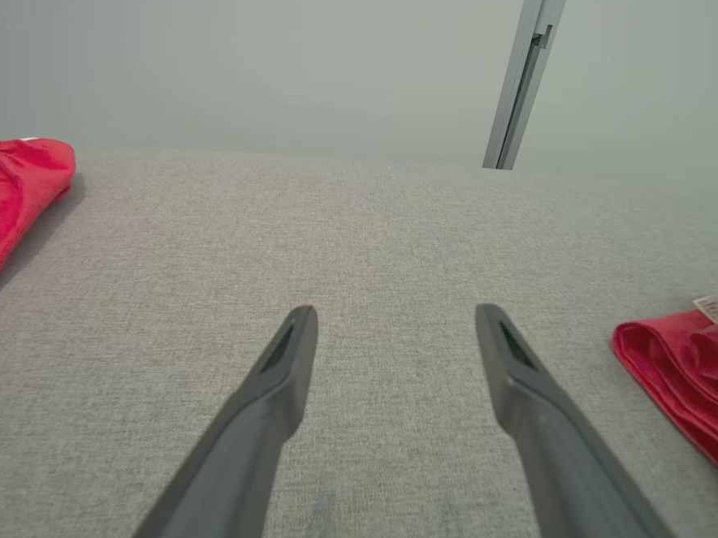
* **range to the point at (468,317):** 0.23 m
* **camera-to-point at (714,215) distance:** 0.38 m
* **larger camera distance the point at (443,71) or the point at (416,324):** the point at (443,71)
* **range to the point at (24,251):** 0.26 m
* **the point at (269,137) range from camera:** 0.71 m
